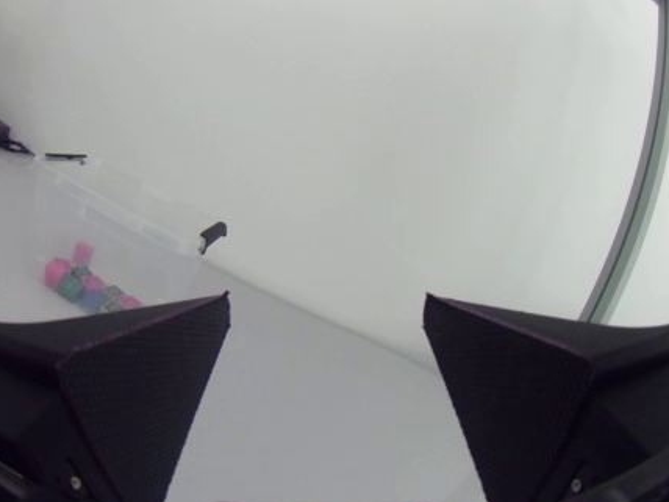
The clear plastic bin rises 0.18 m from the table.
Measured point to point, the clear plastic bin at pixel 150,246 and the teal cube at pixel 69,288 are 0.18 m apart.
